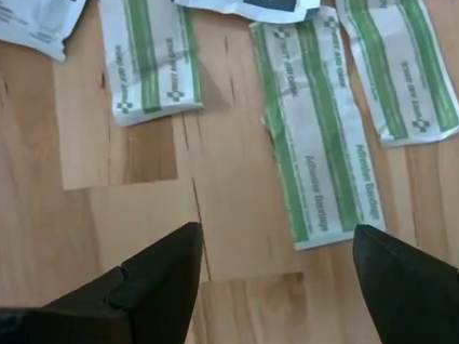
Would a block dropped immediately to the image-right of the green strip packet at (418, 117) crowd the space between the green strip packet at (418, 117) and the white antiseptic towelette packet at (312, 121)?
no
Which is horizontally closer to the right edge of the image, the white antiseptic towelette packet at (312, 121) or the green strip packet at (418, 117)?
the green strip packet
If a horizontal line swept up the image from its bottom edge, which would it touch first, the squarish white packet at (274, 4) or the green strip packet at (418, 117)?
the green strip packet
